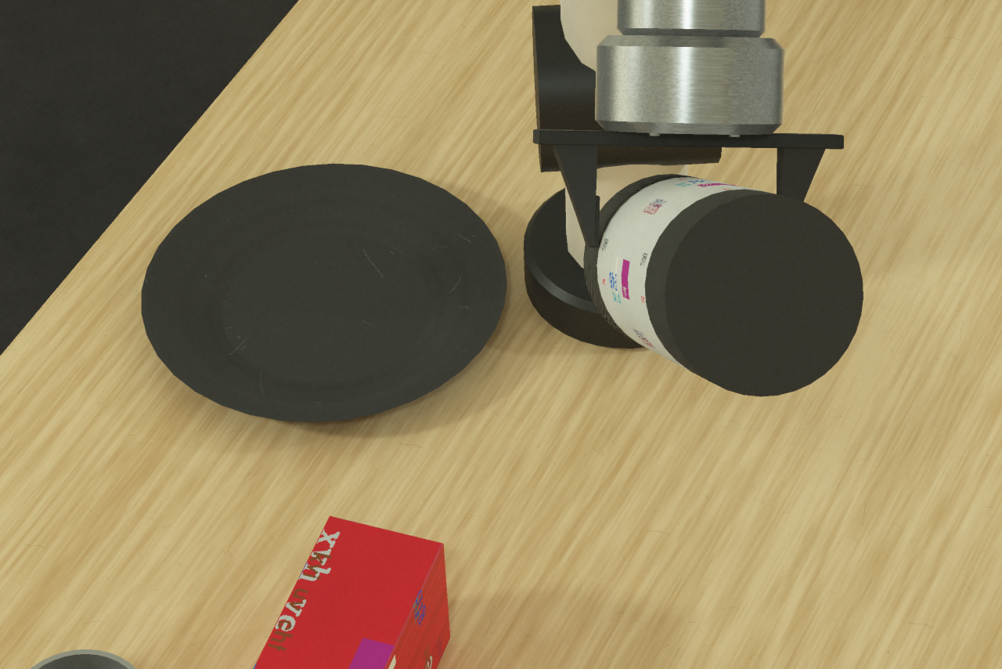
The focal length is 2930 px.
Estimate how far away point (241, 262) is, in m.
1.777
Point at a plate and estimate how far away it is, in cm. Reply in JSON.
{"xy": [323, 292], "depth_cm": 175.8}
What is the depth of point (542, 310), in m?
1.732
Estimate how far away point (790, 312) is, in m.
1.097
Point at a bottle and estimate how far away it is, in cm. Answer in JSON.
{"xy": [726, 281], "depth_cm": 109.3}
